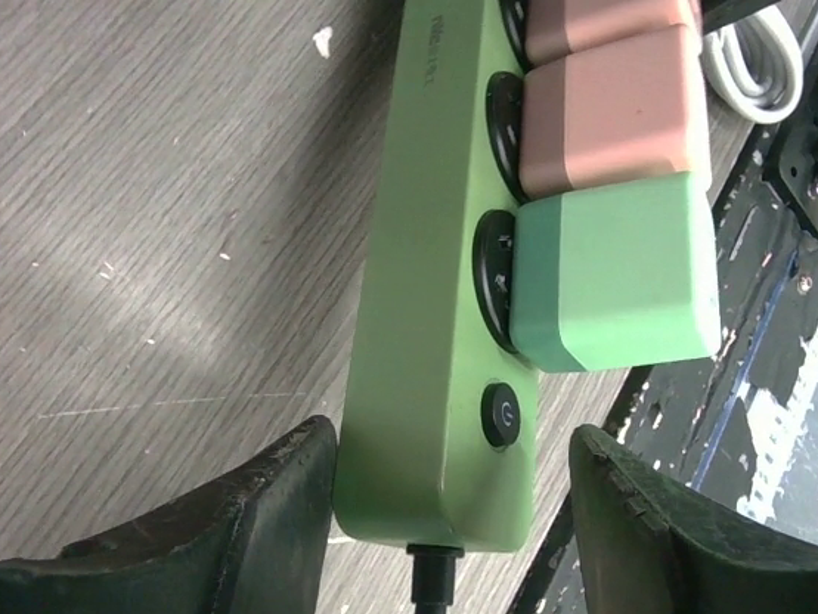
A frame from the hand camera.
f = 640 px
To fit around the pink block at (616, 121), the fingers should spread 45 mm.
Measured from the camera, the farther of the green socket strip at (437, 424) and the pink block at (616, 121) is the pink block.
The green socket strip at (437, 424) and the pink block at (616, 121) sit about 88 mm from each other.
